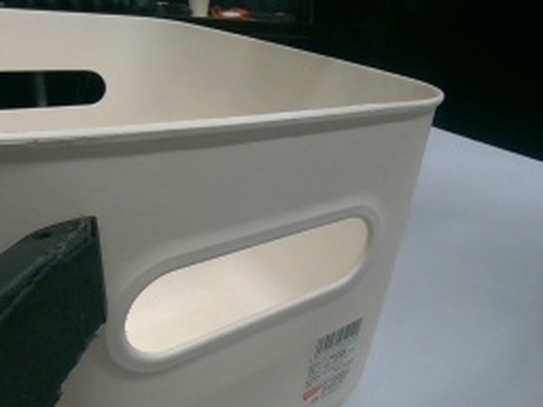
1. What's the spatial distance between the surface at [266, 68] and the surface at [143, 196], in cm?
17.5
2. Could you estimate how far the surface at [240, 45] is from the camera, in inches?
11.0
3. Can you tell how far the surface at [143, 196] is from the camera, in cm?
10.6
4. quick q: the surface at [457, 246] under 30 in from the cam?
Yes.
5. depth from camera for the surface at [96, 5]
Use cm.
123.6
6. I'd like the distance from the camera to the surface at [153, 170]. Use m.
0.104
